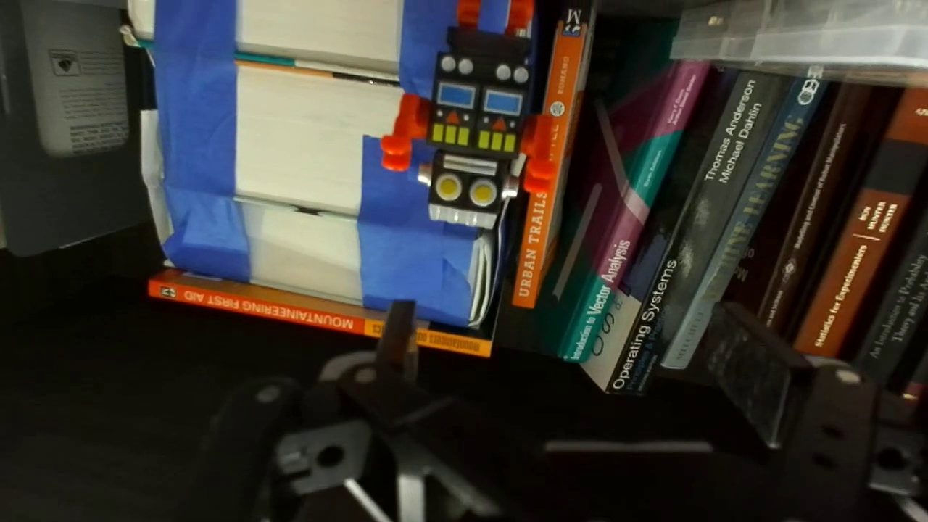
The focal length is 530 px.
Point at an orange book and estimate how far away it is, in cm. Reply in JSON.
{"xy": [900, 158], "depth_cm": 32.6}
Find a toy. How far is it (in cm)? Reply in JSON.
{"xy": [475, 122], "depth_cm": 18.1}
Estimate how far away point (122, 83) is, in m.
0.476
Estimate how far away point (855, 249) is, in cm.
34.6
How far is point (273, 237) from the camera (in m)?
0.309
